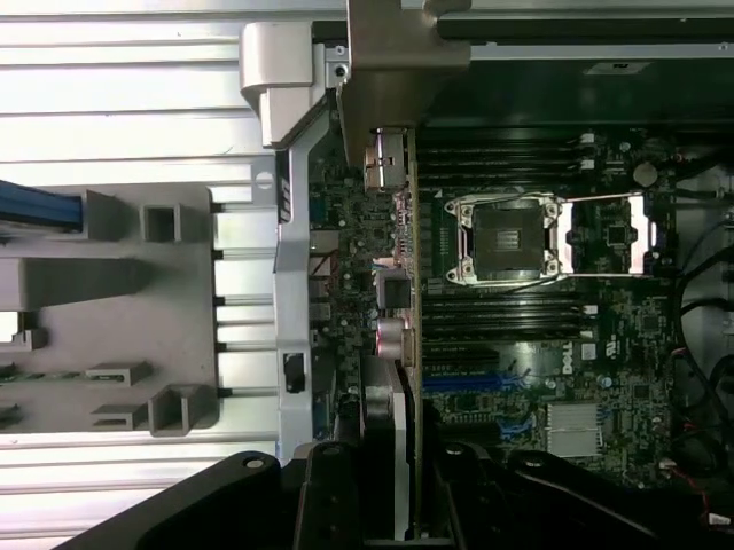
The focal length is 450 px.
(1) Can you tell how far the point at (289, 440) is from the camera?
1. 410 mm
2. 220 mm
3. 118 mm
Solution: 2
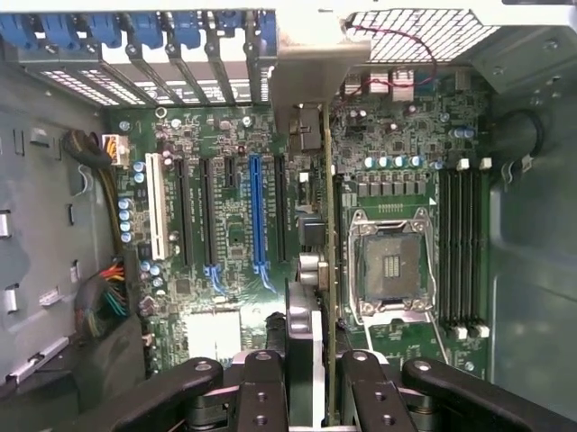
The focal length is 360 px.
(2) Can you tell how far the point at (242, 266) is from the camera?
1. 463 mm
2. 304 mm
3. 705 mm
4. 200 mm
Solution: 2
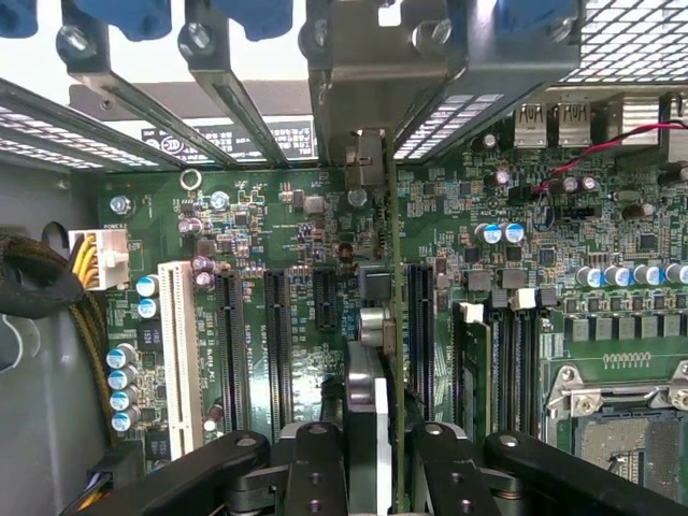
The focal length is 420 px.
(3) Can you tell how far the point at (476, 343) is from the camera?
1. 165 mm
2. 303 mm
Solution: 1
